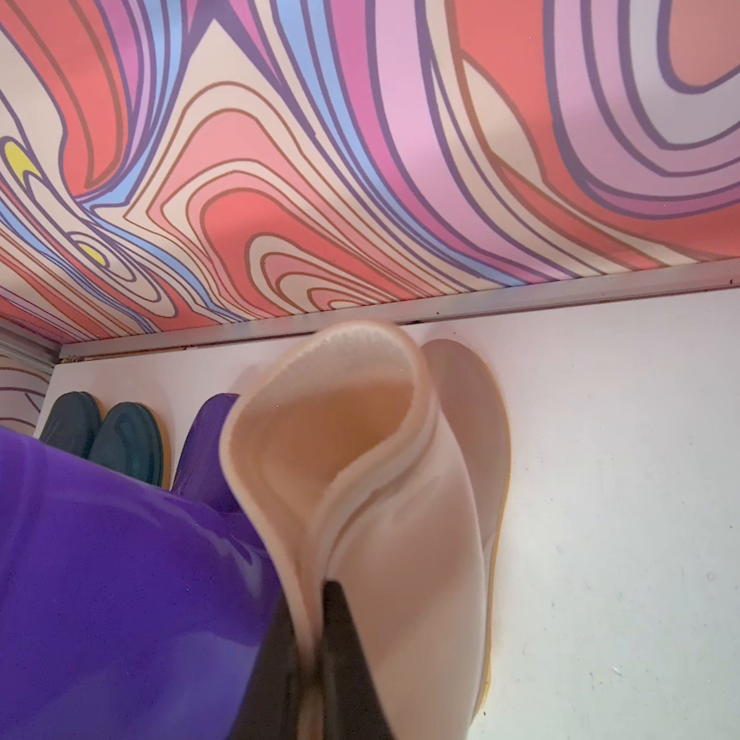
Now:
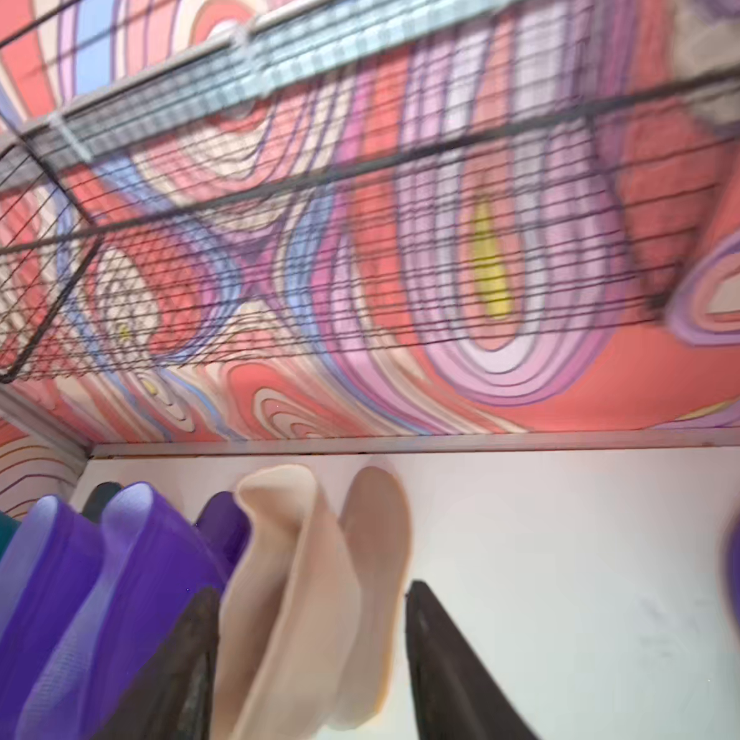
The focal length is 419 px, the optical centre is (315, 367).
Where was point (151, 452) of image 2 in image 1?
[129, 348]
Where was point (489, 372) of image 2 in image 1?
[673, 145]
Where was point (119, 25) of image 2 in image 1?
out of view
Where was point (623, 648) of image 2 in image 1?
out of view
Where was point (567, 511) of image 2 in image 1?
out of view
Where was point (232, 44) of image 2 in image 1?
out of view
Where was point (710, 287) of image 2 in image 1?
out of view
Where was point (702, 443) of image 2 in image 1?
out of view
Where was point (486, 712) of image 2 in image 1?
on the gripper
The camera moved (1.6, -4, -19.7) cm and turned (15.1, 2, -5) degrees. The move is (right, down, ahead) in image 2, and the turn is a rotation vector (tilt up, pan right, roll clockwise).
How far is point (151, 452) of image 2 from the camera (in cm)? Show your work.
Same point in image 1: (129, 348)
Lens distortion: small
With the camera's turn undone = (129, 348) rotated by (-15.1, -2, 5) degrees = (105, 443)
Disparity in x = 105 - 151 = -46 px
Pixels from centre = 105 - 315 = -210 px
Depth = (focal length · move right - pixels from centre · move ahead) / disparity = (419 · 1.6 - (-210) · (-19.7)) / (-46) = (670.4 - 4137) / (-46) = -3466.6 / (-46) = 75.4 cm
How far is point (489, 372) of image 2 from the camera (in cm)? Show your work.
Same point in image 1: (673, 145)
Lens distortion: small, but non-square pixels can throw off triangulation
Estimated depth ≈ 48.2 cm
